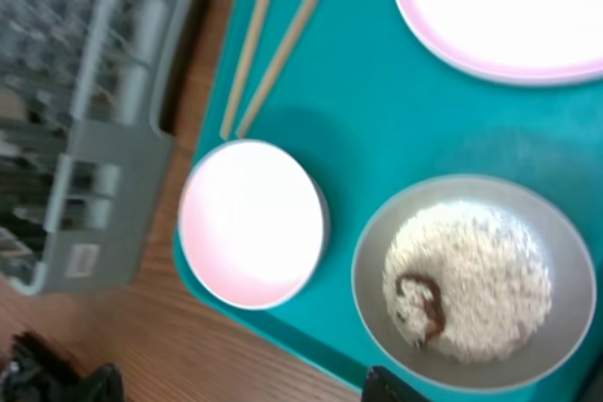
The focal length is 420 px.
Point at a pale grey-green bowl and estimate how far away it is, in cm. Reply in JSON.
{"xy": [494, 376], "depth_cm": 23.9}
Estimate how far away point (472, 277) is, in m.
0.26
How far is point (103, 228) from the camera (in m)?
0.38
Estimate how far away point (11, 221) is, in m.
0.47
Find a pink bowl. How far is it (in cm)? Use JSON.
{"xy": [254, 210], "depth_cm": 34.5}
